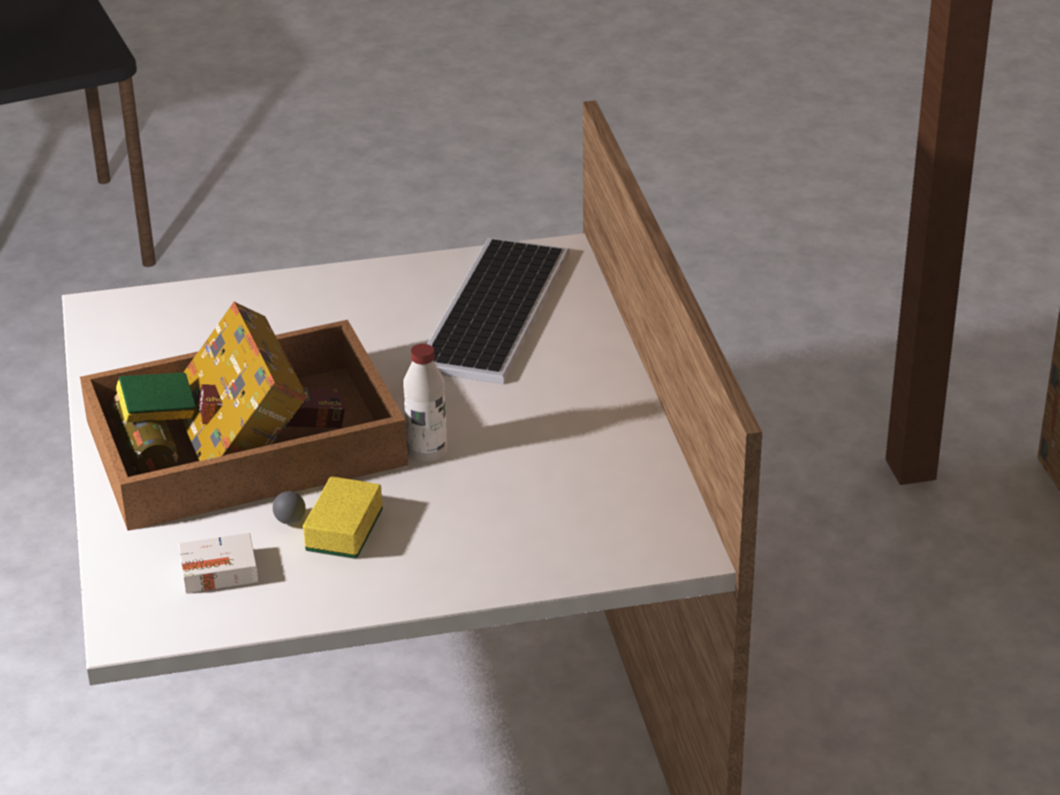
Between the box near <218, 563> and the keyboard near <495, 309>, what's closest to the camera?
box
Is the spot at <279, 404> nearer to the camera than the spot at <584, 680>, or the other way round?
spot at <279, 404>
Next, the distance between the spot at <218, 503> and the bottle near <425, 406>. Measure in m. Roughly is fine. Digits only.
0.3
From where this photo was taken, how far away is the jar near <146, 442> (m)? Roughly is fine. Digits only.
2.9
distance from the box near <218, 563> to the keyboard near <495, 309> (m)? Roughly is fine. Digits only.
0.7
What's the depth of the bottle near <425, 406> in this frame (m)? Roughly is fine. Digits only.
2.9
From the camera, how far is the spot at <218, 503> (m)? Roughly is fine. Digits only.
2.9
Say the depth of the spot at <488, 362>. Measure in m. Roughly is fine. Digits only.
3.1
